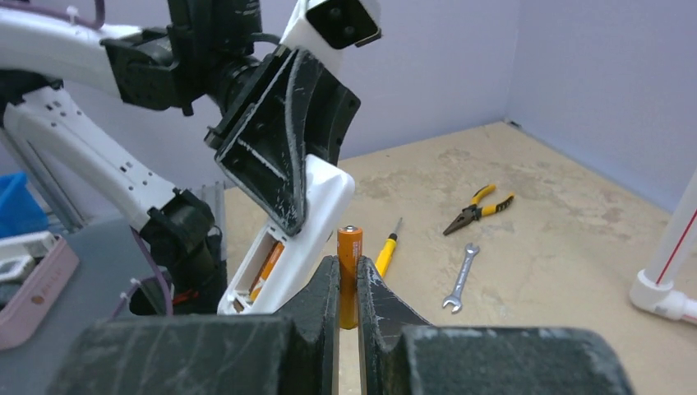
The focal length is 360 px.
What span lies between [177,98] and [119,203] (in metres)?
0.218

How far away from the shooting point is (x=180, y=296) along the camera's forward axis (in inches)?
20.70

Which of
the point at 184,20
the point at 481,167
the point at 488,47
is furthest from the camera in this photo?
the point at 488,47

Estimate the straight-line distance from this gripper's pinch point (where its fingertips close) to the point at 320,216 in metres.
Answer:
0.078

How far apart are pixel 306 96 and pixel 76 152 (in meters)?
0.352

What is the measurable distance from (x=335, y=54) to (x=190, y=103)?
0.149m

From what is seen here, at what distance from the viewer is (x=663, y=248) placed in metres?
0.384

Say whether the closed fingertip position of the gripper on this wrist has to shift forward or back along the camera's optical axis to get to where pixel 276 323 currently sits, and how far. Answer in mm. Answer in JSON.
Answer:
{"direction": "back", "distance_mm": 115}

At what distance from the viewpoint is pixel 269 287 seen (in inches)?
8.78

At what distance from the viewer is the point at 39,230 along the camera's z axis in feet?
2.312

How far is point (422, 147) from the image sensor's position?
840 millimetres

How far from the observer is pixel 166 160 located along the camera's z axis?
738 mm

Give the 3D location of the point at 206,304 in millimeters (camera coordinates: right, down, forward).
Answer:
(-217, 148, 518)

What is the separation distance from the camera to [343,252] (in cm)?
13.7

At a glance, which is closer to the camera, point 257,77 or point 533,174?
point 257,77

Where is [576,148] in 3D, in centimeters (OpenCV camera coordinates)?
(46.7, -11.3, 74.6)

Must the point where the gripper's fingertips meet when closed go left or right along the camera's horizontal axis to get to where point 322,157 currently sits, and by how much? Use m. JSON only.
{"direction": "left", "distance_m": 0.022}

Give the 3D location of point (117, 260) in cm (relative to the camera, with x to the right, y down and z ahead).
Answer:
(-41.8, 10.2, 62.3)

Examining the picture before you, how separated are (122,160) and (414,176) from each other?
0.512 m

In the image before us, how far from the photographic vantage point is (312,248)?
22.2 cm

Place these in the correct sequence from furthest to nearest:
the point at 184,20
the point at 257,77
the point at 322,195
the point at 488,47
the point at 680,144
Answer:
the point at 488,47
the point at 680,144
the point at 184,20
the point at 257,77
the point at 322,195

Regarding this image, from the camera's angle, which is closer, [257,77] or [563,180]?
[257,77]

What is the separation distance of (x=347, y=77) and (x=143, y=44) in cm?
49.4

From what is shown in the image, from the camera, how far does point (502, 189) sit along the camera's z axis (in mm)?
673

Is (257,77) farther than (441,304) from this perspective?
No

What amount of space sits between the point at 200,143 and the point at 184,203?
0.972 feet

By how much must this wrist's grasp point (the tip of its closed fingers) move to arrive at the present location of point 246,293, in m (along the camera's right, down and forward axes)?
(-0.071, 0.035, 0.092)
